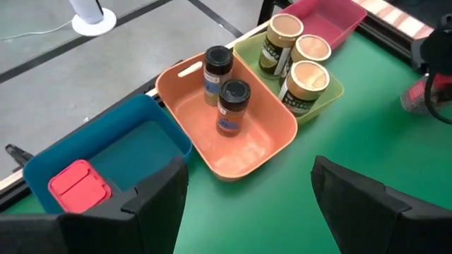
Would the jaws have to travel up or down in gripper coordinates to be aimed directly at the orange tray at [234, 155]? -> down
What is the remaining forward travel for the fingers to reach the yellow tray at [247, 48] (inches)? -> 14.7
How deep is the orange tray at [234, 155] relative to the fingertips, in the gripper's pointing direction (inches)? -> 9.9
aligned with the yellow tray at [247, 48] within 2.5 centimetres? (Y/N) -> N
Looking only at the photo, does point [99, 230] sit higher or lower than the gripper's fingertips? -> lower
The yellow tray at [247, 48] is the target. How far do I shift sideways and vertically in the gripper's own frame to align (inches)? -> right by 1.0 / up by 2.0
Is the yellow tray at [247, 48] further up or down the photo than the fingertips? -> up
